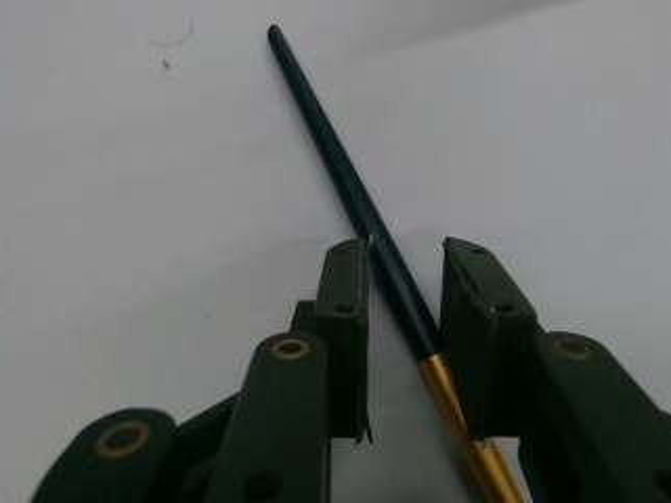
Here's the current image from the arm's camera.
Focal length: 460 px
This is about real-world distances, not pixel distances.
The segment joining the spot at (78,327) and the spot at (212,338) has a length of 3.3 cm.
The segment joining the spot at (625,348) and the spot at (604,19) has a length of 10.9 cm.
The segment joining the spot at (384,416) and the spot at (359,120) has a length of 8.2 cm.
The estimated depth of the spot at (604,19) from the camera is 14.5 cm.
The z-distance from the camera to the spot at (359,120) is 13.4 cm.
